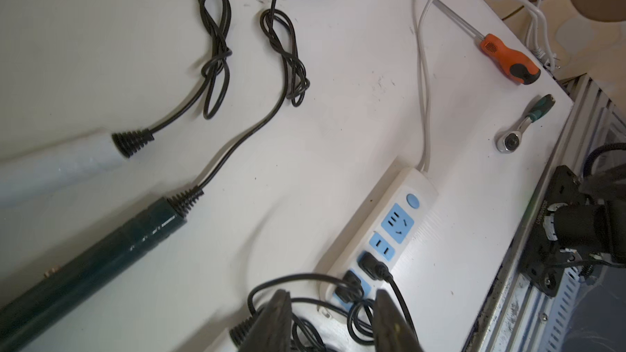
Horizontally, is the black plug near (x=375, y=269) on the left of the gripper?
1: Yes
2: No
2: No
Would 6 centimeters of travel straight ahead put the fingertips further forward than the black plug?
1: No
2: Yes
1: No
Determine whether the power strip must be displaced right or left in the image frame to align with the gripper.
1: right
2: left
2: left
